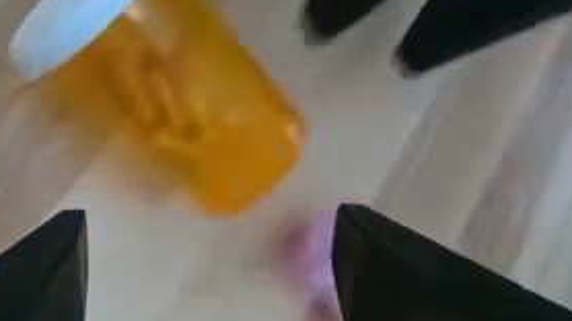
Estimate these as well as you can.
> What's the camera depth reading for the orange bottle seen at (161,73) (centimeters)? Digits only.
15.8
> Give the 3D distance separating the orange bottle seen at (161,73) and pixel (490,260). In centimeters, please. Digits only.
16.4
> Is pixel (258,301) less than 10 cm away from where the picture was taken? True or false?
False
